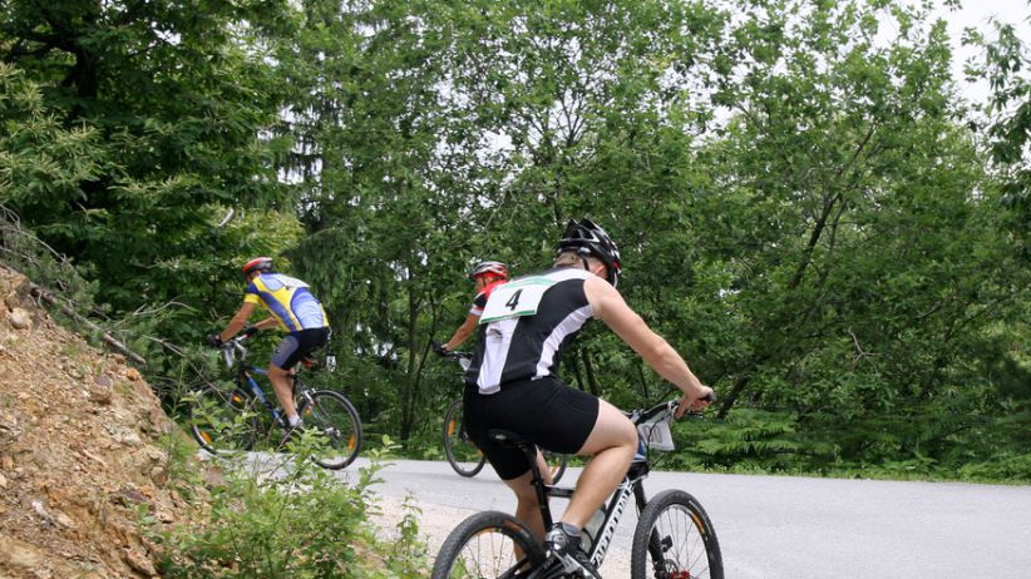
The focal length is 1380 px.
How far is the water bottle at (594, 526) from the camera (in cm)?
642.2
